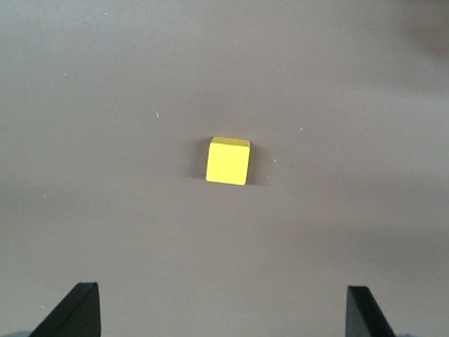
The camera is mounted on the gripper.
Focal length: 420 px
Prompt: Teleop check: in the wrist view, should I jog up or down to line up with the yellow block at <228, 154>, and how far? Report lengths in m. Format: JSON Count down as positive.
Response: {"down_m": -0.005}

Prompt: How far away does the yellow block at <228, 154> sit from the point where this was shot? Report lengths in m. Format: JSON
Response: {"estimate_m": 0.511}

